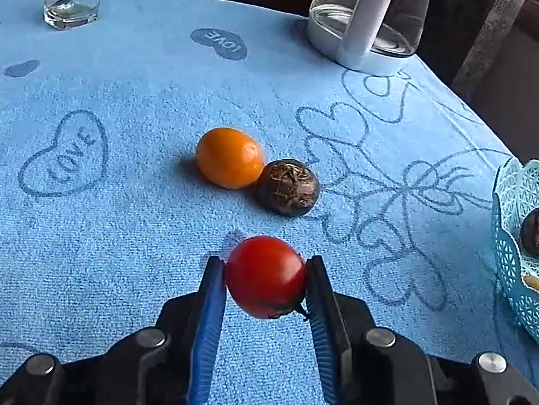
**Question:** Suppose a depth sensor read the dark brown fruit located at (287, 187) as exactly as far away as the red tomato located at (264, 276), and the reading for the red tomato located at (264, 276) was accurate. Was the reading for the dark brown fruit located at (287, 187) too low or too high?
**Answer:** too low

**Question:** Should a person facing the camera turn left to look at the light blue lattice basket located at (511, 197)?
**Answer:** yes

